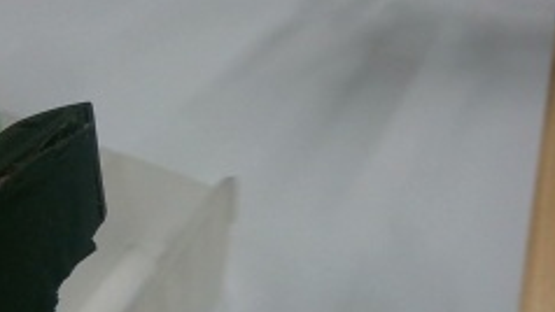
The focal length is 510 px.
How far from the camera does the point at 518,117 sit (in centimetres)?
34.7

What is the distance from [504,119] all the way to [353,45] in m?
0.135

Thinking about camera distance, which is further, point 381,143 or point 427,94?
point 427,94

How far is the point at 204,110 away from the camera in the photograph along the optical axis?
34.9 centimetres

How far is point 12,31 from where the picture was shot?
0.417 metres

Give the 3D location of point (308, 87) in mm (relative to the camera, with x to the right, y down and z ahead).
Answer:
(24, -51, 370)

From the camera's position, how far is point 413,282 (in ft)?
0.835

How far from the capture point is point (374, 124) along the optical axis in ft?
1.117

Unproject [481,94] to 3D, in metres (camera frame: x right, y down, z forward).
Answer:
(0.152, -0.046, 0.366)

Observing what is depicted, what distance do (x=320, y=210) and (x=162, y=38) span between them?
217 millimetres

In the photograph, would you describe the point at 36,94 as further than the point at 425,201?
Yes

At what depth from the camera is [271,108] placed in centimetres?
35.1

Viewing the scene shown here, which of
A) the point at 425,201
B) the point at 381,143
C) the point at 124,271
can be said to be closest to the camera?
the point at 124,271

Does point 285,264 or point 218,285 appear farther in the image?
point 285,264

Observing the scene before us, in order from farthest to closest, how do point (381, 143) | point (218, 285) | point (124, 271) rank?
1. point (381, 143)
2. point (124, 271)
3. point (218, 285)

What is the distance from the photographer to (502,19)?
1.463 feet

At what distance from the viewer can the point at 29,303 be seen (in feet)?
0.234

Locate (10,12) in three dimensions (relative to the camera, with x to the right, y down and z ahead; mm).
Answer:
(-230, -124, 438)

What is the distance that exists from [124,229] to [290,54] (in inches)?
7.80

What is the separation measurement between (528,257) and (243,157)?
175 millimetres

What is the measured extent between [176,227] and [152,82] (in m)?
0.155

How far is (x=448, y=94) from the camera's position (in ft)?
1.198

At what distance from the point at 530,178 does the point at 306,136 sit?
141 mm
